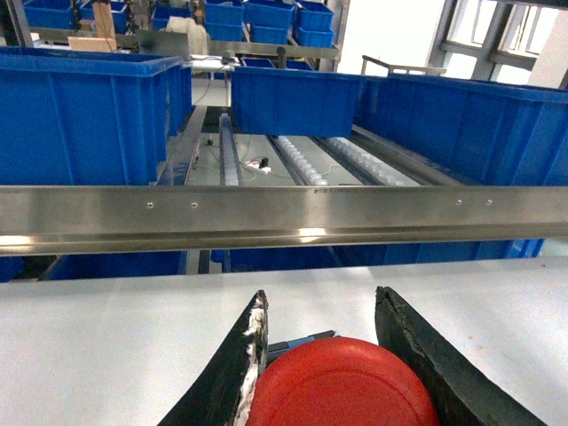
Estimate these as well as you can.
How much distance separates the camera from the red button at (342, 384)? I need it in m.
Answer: 0.067 m
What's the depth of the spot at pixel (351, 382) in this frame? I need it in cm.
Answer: 6.7 cm
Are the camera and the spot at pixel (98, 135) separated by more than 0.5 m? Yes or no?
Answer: no
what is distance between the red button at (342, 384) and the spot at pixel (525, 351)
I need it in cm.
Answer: 59.2 cm
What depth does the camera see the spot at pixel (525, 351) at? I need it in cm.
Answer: 52.5 cm
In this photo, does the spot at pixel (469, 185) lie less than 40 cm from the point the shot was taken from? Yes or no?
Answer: no
